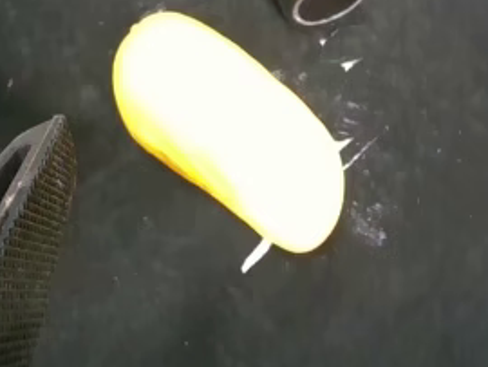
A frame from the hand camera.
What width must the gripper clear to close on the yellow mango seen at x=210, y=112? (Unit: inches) Something like 2.2 in.
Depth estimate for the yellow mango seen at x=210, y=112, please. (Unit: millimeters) 233 mm.
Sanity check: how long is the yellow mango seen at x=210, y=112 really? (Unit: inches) Around 4.5 in, longest side.
